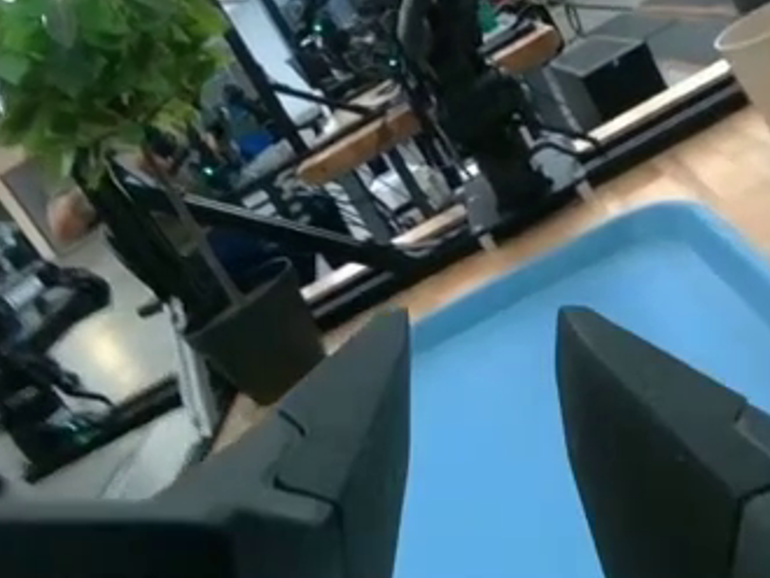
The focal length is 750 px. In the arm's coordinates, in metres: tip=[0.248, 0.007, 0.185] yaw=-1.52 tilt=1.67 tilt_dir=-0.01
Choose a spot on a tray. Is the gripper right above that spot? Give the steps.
Tray: pixel (684, 299)
Spot straight below the gripper: below the image
Gap right in the image ≈ 0.073 m
Gap up in the image ≈ 0.357 m
Image right, in the arm's axes = (cos(yaw), sin(yaw)) = (cos(-1.52), sin(-1.52)) = (0.051, -0.999)
Image up, in the arm's axes = (-sin(yaw), cos(yaw)) = (0.999, 0.051)
Move = gap right · image right + gap up · image up = 0.073 · (0.051, -0.999) + 0.357 · (0.999, 0.051) = (0.360, -0.055) m
New position = tip + move = (0.248, 0.007) + (0.360, -0.055) = (0.608, -0.048) m
Distance to move = √(0.360² + (-0.055)²) = 0.364 m
Lined up (within 0.02 m)? 0.364 ≥ 0.02, so no
